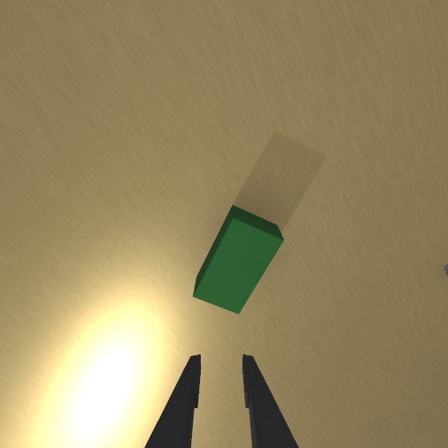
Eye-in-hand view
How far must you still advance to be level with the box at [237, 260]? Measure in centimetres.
10.3
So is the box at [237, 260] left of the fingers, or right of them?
right
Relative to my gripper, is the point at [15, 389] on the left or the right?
left
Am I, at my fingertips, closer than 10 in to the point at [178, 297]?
yes
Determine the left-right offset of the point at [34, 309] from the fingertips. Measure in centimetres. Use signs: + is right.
-19.0
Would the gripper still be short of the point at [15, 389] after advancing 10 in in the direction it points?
no
